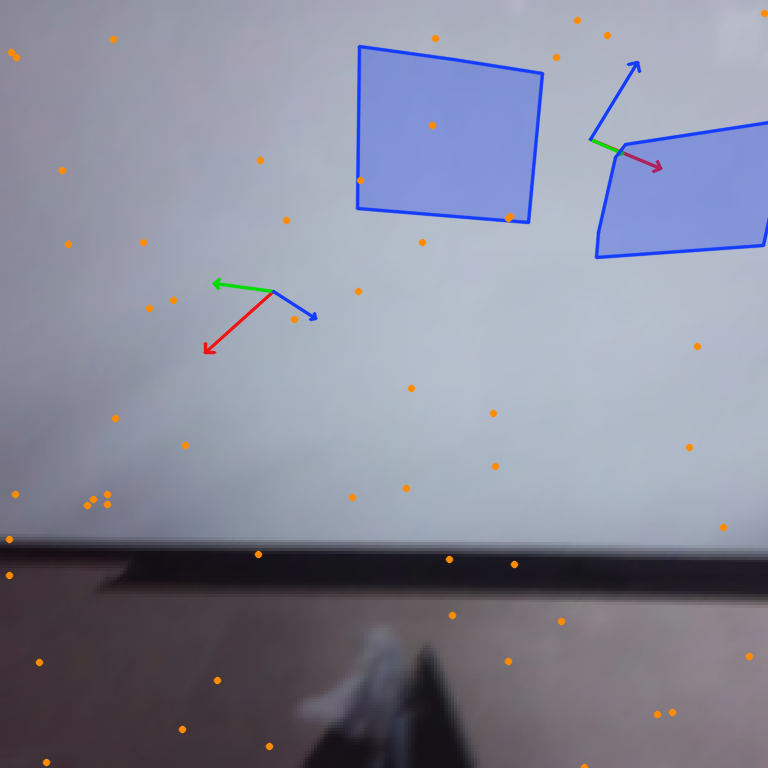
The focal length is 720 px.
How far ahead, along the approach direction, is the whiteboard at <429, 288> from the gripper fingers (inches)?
12.9 in
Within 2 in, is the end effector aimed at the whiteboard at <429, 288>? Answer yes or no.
No
